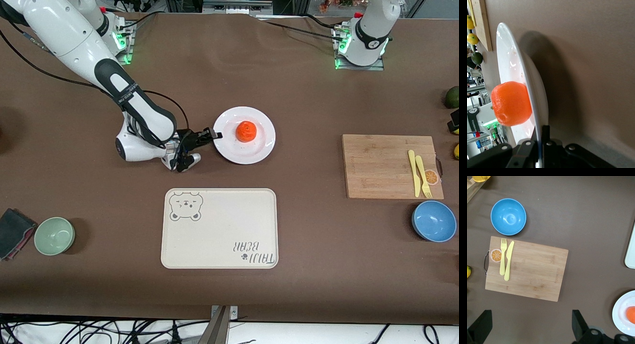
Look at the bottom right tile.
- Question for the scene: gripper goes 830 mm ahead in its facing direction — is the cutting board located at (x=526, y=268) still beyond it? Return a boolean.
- false
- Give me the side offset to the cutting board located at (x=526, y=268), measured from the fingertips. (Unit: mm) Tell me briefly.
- 52 mm to the left, more or less.
